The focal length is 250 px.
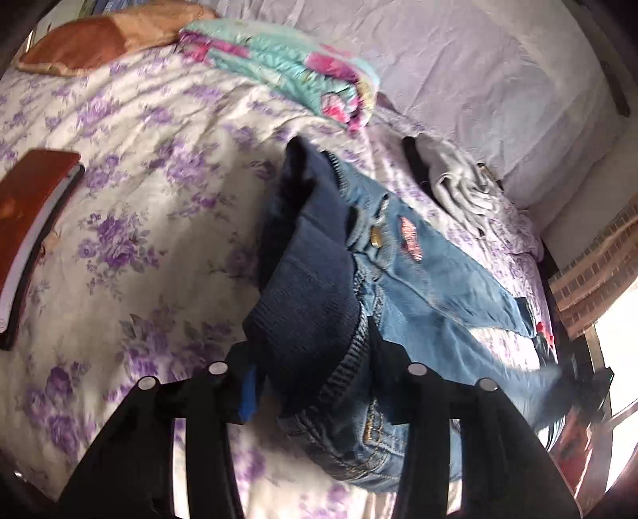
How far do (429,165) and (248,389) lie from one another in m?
0.538

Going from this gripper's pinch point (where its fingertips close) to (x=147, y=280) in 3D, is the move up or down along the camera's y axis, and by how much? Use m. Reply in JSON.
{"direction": "up", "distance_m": 0.025}

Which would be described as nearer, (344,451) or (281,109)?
(344,451)

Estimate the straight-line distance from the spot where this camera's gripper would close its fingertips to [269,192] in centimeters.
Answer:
12.8

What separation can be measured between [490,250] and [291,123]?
23.03 inches

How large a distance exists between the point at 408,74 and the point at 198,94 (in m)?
0.704

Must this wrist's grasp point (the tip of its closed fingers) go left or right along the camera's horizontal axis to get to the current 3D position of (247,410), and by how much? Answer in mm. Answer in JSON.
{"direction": "left", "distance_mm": 24}

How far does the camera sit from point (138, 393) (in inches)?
2.29

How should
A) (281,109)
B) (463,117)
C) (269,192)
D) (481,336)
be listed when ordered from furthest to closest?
(463,117) → (281,109) → (481,336) → (269,192)

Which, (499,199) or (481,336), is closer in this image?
(481,336)

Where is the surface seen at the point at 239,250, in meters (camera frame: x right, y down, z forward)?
(-0.051, -0.008, 0.155)

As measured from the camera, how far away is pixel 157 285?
112 millimetres

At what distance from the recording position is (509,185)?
0.732 metres

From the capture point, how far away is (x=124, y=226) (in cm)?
11.6

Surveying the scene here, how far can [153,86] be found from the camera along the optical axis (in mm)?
202

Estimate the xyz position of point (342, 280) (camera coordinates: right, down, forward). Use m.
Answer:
(0.013, 0.009, 0.125)

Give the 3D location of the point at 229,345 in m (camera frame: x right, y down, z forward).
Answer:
(-0.046, 0.044, 0.118)

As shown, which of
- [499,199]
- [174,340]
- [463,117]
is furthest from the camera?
[499,199]

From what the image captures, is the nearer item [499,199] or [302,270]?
[302,270]

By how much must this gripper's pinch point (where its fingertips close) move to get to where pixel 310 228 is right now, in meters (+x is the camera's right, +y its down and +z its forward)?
(-0.003, -0.054, 0.011)

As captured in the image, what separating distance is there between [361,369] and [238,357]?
5.2cm

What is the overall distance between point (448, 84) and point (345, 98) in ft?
1.739

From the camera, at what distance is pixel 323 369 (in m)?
0.097

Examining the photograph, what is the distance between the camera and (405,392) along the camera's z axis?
72 mm

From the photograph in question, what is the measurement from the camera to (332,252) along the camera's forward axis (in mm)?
135

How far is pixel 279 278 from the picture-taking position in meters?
0.113

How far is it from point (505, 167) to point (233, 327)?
102.9cm
